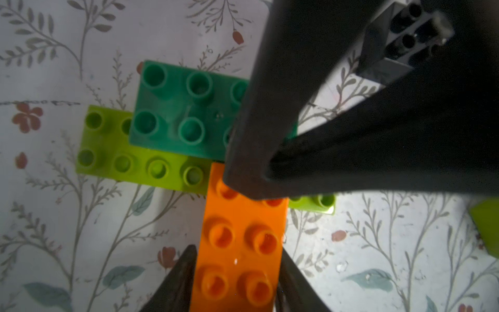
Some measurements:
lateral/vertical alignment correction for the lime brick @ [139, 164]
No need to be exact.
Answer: left by 2 in / up by 2 in
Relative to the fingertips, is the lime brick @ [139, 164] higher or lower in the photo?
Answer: higher
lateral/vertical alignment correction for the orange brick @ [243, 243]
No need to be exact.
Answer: right by 0 in / up by 1 in
